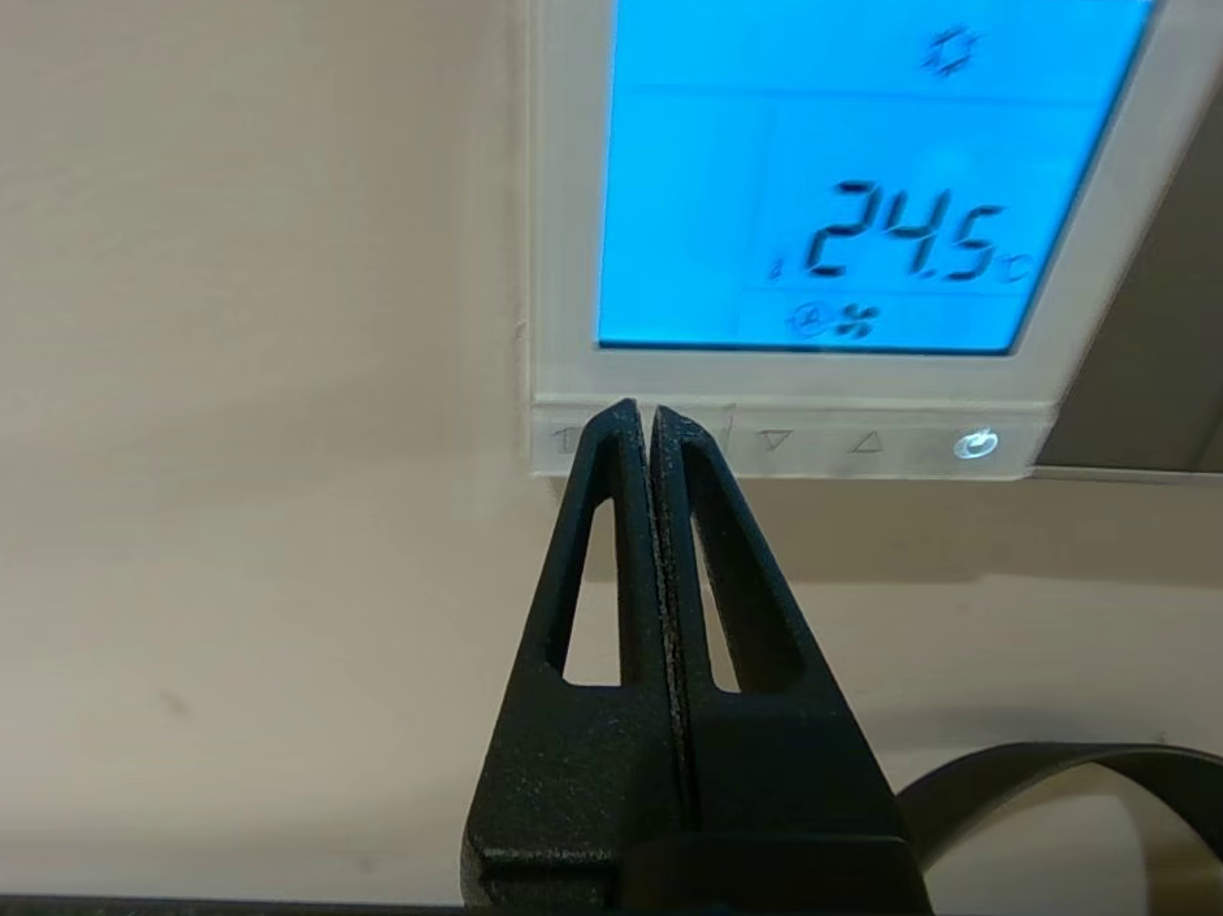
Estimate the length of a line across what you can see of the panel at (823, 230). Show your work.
Physical span ≈ 8.5 cm
Endpoints: (530, 230), (1145, 230)
Apparent span = 1145 − 530 = 615 px
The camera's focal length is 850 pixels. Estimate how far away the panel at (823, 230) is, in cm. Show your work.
Depth = focal length × physical span / apparent span = 850 × 8.5 / 615 = 11.7 cm
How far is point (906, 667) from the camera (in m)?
0.203
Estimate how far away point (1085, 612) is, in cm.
19.2
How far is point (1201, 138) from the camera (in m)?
0.112
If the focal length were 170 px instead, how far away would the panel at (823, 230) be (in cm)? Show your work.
Depth = focal length × physical span / apparent span = 170 × 8.5 / 615 = 2.3 cm
